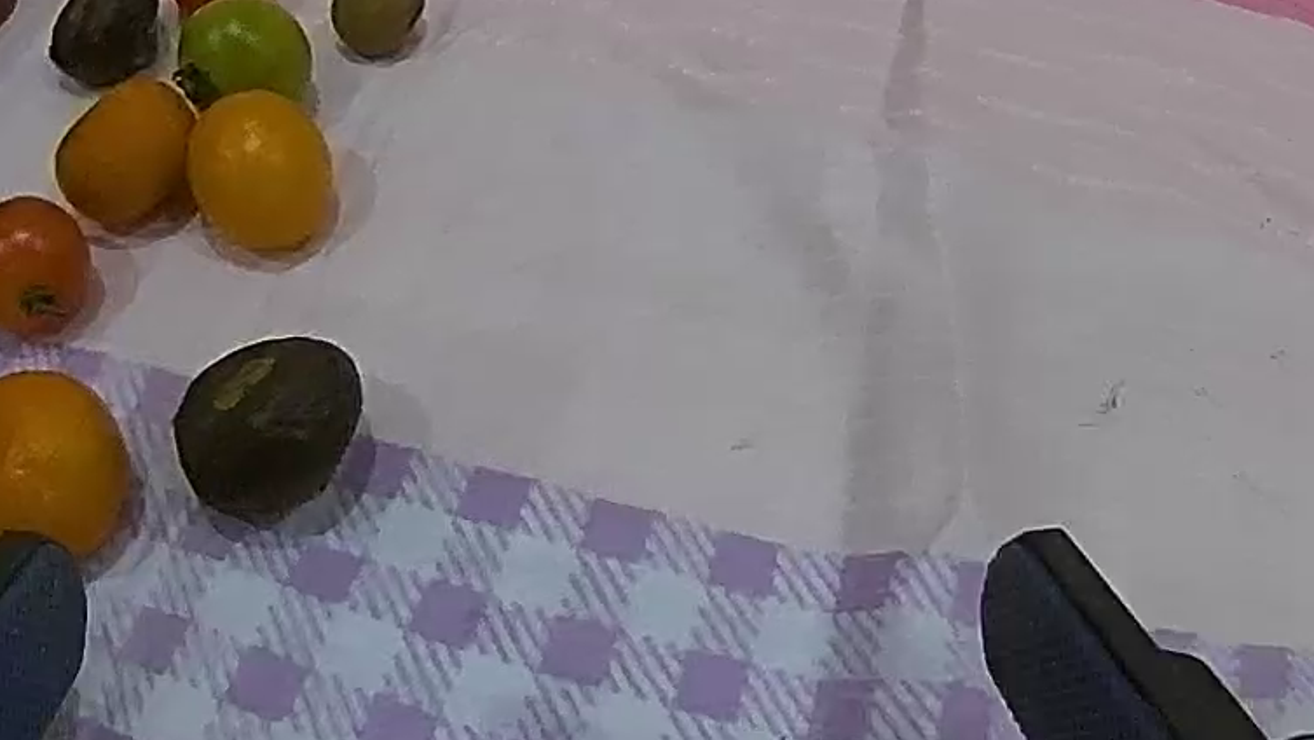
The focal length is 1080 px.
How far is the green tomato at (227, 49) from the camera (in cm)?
27.6
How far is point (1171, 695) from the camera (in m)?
0.070
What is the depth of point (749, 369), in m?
0.225
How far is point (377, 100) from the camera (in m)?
0.285
